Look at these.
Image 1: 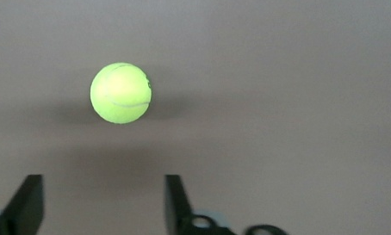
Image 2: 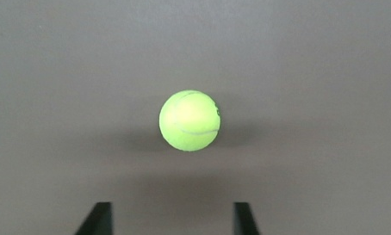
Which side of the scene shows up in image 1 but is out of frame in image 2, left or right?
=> right
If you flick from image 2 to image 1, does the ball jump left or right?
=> left
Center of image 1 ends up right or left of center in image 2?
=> right
